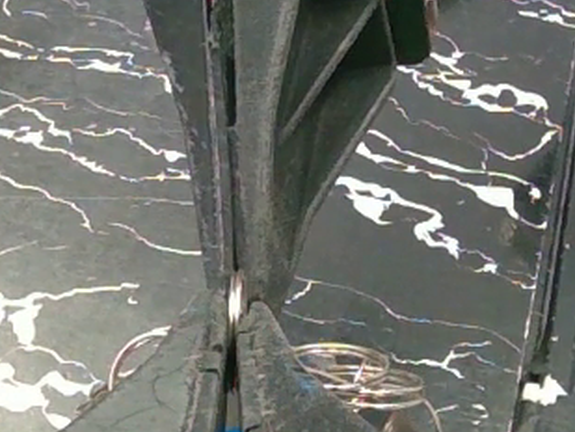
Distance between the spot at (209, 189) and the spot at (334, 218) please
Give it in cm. 21.1 centimetres
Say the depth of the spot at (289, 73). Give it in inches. 6.6 inches
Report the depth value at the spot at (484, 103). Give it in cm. 43.6 centimetres
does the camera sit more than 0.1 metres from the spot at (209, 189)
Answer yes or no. Yes
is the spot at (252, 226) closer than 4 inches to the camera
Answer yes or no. No
